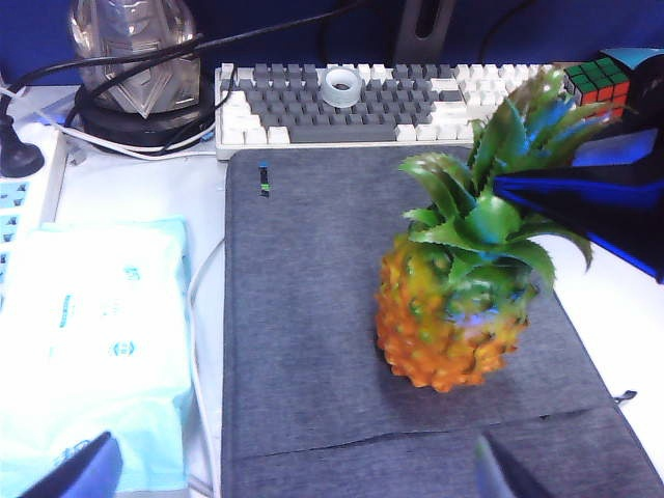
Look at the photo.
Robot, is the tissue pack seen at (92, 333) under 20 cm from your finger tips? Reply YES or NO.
NO.

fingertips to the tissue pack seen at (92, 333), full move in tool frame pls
15.1 cm left, 11.4 cm down, 17.2 cm forward.

